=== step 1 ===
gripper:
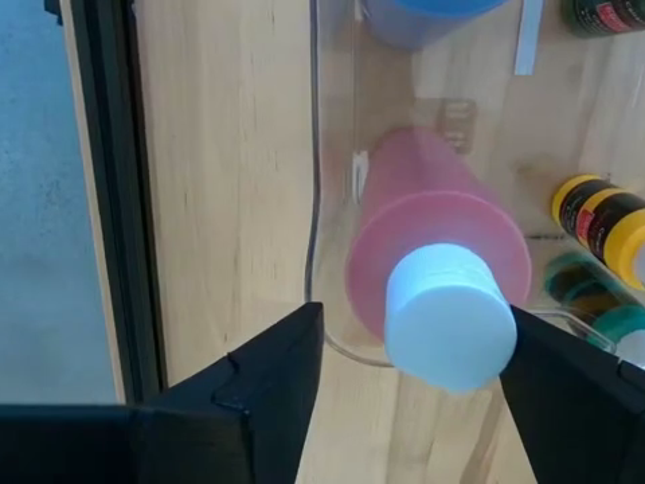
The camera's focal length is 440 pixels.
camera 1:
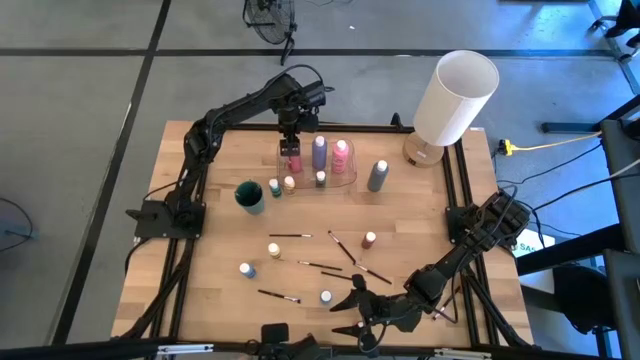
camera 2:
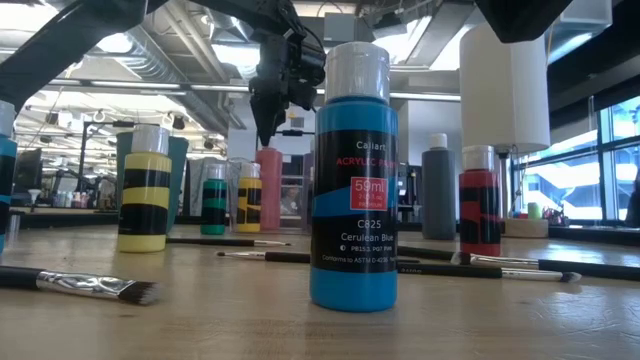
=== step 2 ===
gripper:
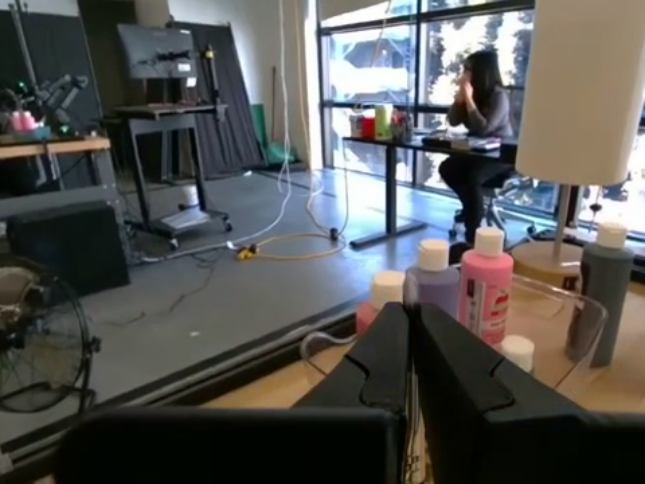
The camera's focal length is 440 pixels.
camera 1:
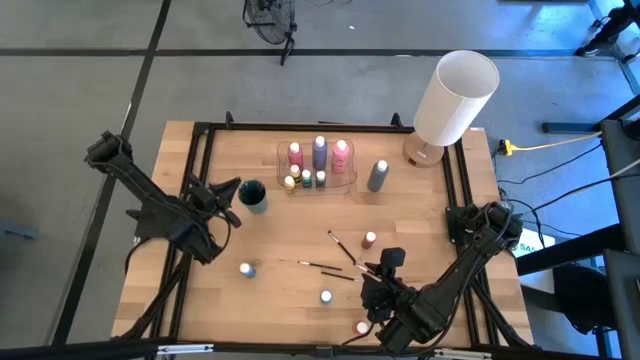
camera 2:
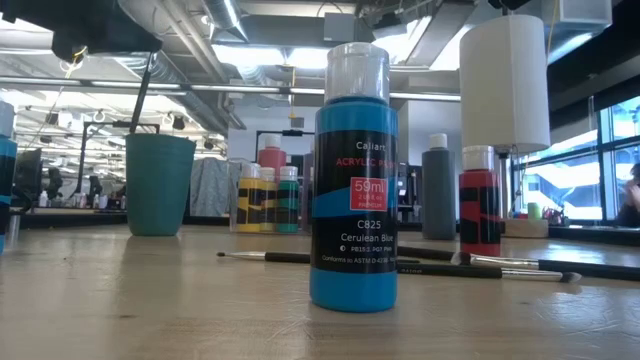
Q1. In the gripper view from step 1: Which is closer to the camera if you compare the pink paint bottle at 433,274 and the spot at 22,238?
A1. the pink paint bottle at 433,274

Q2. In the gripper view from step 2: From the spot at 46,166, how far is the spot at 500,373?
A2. approx. 3264 mm

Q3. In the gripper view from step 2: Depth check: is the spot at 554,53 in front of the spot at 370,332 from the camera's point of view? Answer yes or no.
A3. no

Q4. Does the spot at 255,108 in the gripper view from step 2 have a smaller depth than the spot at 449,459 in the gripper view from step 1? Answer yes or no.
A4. no

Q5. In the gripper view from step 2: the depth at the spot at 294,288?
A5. approx. 2540 mm

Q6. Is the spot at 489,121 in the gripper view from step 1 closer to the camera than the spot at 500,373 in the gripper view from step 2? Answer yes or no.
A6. no

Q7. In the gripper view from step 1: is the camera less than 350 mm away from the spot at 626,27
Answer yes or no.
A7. yes

